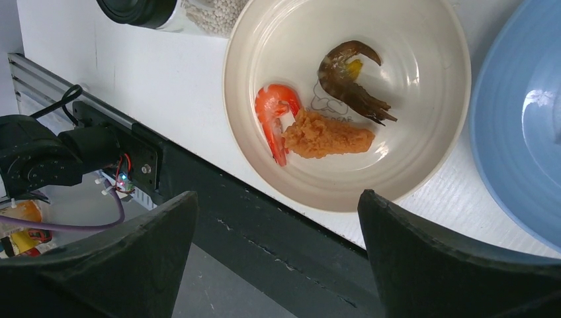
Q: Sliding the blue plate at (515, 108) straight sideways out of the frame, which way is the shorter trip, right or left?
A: right
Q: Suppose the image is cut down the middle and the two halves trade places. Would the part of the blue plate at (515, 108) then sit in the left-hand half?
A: yes
